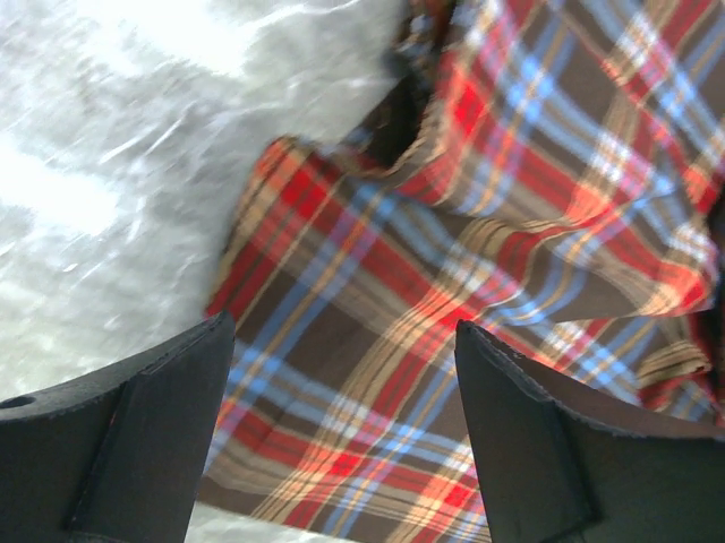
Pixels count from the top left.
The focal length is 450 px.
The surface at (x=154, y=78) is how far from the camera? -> 16.8 centimetres
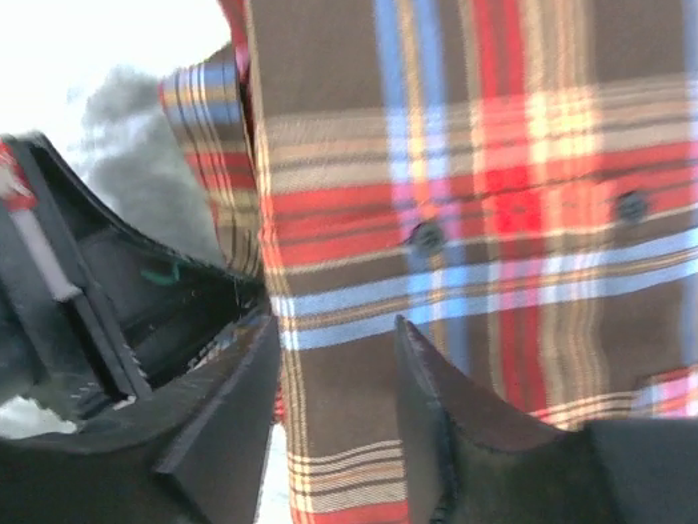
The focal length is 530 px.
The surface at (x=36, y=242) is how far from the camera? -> 15.3 centimetres
